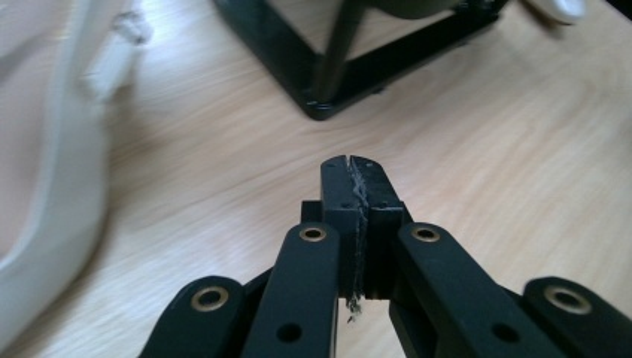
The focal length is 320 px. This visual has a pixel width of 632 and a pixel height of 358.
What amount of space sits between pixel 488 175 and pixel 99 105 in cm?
25.1

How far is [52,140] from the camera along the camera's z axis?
12.6 cm

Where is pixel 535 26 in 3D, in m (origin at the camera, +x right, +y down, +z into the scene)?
(0.256, -0.178, 0.373)

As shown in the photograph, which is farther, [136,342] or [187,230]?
[187,230]

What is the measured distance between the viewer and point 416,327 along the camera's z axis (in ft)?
0.23

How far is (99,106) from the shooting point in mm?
140

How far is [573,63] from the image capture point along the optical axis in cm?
35.5

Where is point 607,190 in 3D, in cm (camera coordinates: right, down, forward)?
(24.8, 0.9, 27.4)

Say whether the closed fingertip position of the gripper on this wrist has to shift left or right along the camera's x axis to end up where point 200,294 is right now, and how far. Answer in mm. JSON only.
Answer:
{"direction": "left", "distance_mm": 31}

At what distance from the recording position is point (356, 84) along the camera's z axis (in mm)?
237

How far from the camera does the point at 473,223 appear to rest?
0.729 ft

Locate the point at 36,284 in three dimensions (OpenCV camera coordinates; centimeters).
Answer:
(-11.4, 4.3, 13.1)

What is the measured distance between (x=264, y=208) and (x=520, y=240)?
18.0 centimetres

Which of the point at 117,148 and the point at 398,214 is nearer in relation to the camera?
the point at 398,214

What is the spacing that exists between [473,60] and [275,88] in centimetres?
20.3

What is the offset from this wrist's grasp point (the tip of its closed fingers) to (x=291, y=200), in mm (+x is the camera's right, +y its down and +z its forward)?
(-25, 11, 84)

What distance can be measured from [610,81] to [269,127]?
15.48 inches

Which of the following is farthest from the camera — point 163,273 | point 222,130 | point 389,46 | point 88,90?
point 389,46

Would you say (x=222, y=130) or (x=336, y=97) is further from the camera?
(x=336, y=97)

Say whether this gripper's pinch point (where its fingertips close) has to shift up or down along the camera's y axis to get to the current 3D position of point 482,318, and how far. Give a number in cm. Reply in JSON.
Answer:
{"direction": "down", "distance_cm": 2.0}

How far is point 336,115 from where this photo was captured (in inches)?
9.22

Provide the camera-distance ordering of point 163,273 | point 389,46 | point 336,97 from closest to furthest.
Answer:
point 163,273, point 336,97, point 389,46

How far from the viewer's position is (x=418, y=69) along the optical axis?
0.28 m

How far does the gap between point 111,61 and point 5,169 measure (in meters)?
0.08

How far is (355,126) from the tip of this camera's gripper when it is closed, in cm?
13.1

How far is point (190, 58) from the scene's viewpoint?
224mm

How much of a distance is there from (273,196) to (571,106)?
31.5 cm
